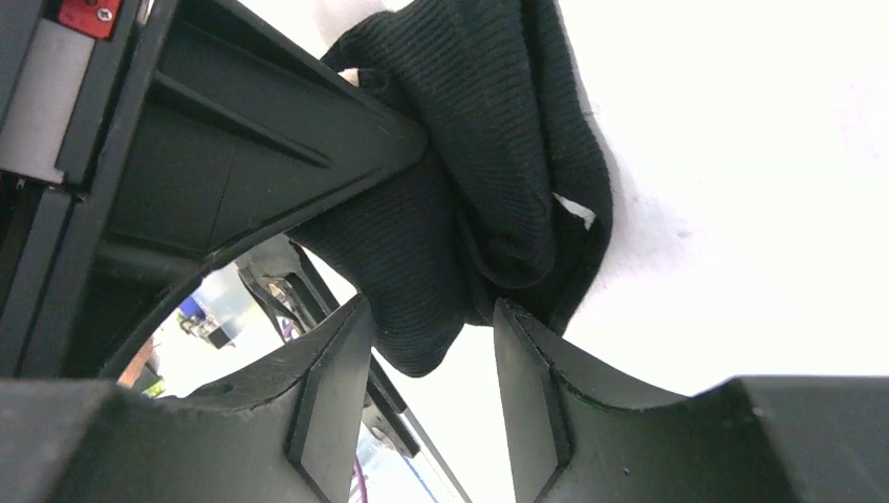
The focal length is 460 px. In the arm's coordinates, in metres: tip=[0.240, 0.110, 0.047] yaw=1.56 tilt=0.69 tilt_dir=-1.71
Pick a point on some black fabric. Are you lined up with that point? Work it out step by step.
Black fabric: pixel (458, 236)
Going straight down, the gripper lands at: (431, 306)
Error right in the image: about -0.005 m (as if seen from straight overhead; perspective puts the point's pixel right of the landing spot)
Error up in the image: about 0.014 m
Image right, in the arm's axes = (cos(yaw), sin(yaw)) = (cos(1.56), sin(1.56)) = (0.011, 1.000)
Image up, in the arm's axes = (-sin(yaw), cos(yaw)) = (-1.000, 0.011)
Move = error right * image right + error up * image up = -0.005 * (0.011, 1.000) + 0.014 * (-1.000, 0.011) = (-0.014, -0.005) m
Target = tip + move = (0.240, 0.110) + (-0.014, -0.005) = (0.226, 0.105) m
Length of the move = sqrt((-0.014)^2 + (-0.005)^2) = 0.015 m
Lined up (within 0.02 m)? 0.015 < 0.02, so yes
